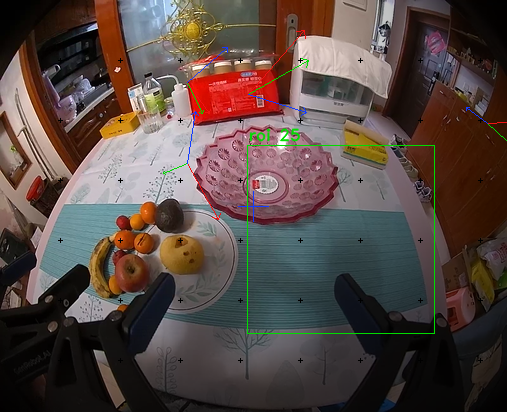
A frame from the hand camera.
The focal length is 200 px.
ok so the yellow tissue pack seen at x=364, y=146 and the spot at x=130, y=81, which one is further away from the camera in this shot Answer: spot at x=130, y=81
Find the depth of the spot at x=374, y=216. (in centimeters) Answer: 36.7
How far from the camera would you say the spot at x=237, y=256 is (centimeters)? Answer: 32.6
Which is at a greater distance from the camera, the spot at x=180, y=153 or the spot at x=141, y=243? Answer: spot at x=180, y=153
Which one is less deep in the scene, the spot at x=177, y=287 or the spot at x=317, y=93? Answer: spot at x=177, y=287
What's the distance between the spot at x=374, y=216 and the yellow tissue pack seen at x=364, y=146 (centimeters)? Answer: 19.9
